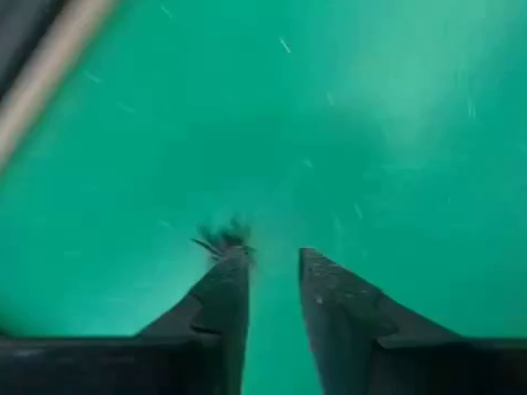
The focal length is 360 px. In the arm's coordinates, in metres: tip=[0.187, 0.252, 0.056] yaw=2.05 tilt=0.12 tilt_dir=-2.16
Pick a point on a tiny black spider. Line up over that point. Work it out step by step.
Tiny black spider: at (223, 238)
Going straight down, the gripper lands at: (272, 211)
Gap right in the picture: about -0.023 m
Gap up in the picture: about -0.014 m
Picture right, in the arm's axes = (cos(yaw), sin(yaw)) = (cos(2.05), sin(2.05)) = (-0.461, 0.887)
Picture up, in the arm's axes = (-sin(yaw), cos(yaw)) = (-0.887, -0.461)
Move = gap right * picture right + gap up * picture up = -0.023 * (-0.461, 0.887) + (-0.014) * (-0.887, -0.461) = (0.023, -0.014) m
New position = tip + move = (0.187, 0.252) + (0.023, -0.014) = (0.210, 0.238) m
Distance to move = sqrt(0.023^2 + (-0.014)^2) = 0.027 m
Already lined up (within 0.02 m)? 0.027 >= 0.02, so no
